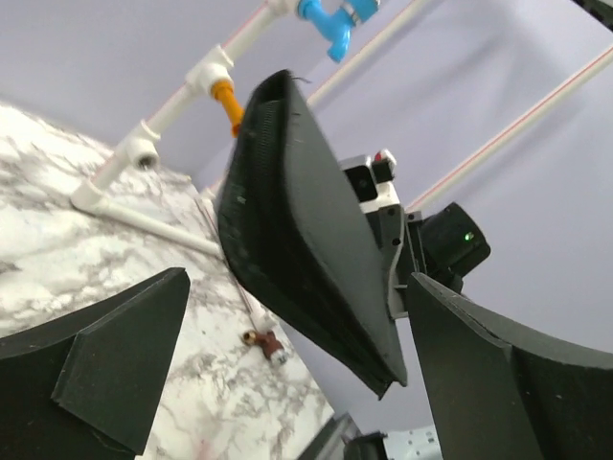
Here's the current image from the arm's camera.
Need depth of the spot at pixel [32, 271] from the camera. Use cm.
About 43.6 cm from the camera.
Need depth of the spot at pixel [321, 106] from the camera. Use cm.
About 95.7 cm from the camera.
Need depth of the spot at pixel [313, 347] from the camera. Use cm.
About 90.1 cm from the camera.
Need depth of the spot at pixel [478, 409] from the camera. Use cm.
About 8.5 cm from the camera.
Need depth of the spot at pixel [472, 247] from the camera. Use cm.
About 40.6 cm from the camera.
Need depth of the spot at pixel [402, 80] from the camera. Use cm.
About 88.8 cm from the camera.
